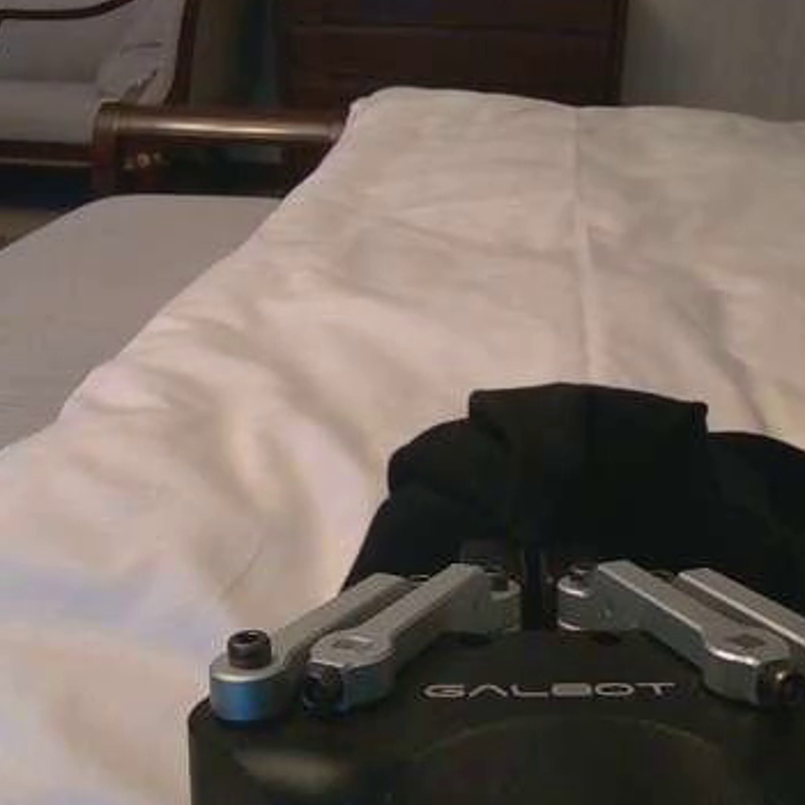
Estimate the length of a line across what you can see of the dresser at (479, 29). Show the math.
True span ≈ 110.2 cm
Opposite edges: (274, 29), (624, 29)
Span in pixels = 624 − 274 = 350 px
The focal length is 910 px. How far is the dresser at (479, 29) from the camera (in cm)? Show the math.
Distance = focal length × true span / span in pixels = 910 × 110.2 / 350 = 286.5 cm
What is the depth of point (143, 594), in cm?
32.1
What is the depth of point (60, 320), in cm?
101.5
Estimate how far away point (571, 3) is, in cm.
279.7
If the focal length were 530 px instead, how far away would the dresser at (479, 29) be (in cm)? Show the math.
Distance = focal length × true span / span in pixels = 530 × 110.2 / 350 = 166.9 cm
